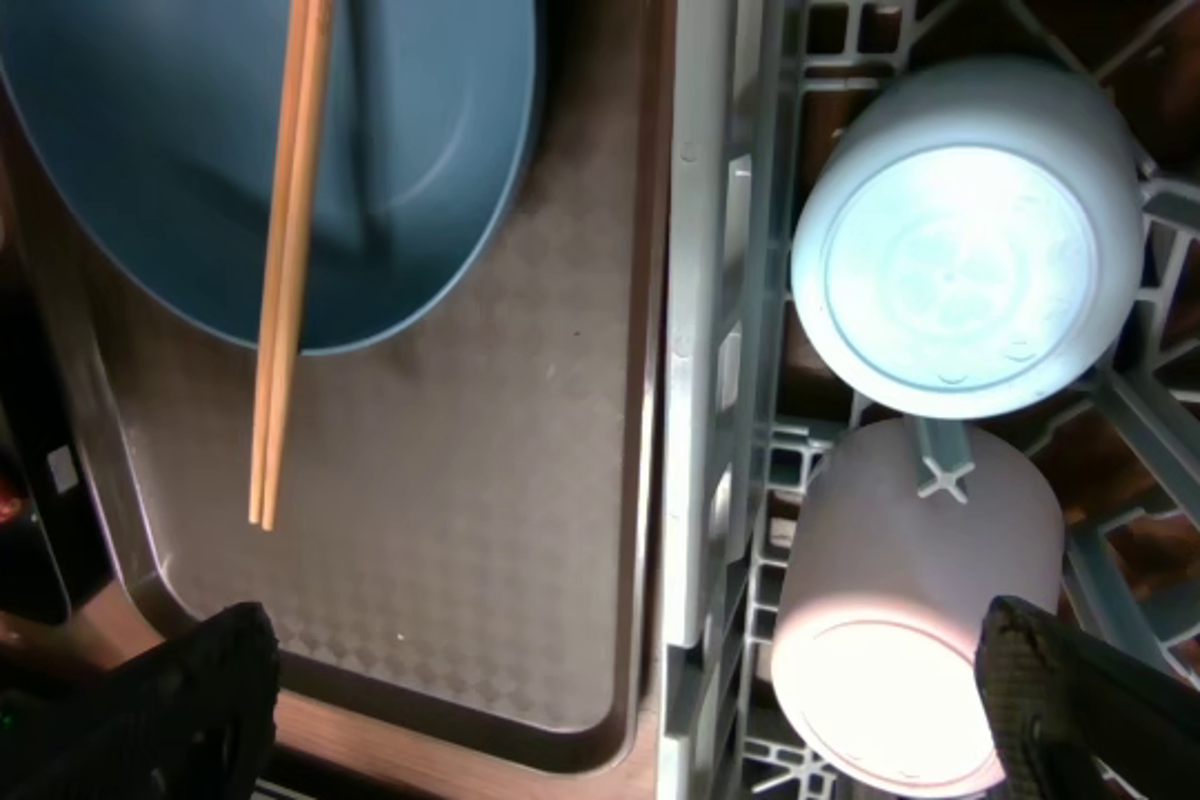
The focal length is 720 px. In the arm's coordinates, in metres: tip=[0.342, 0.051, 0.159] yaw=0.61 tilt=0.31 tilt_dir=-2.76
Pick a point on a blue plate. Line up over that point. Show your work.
Blue plate: at (141, 76)
Going straight down, the gripper lands at: (710, 443)
Error right in the picture ≈ -0.237 m
Error up in the picture ≈ 0.084 m
Picture right, in the arm's axes = (cos(yaw), sin(yaw)) = (cos(0.61), sin(0.61)) = (0.820, 0.573)
Picture up, in the arm's axes = (-sin(yaw), cos(yaw)) = (-0.573, 0.820)
Move = error right · picture right + error up · picture up = -0.237 · (0.820, 0.573) + 0.084 · (-0.573, 0.820) = (-0.242, -0.067) m
Target = tip + move = (0.342, 0.051) + (-0.242, -0.067) = (0.100, -0.016) m
Distance to move = √((-0.242)² + (-0.067)²) = 0.251 m
Lined up already (within 0.02 m)? 0.251 ≥ 0.02, so no
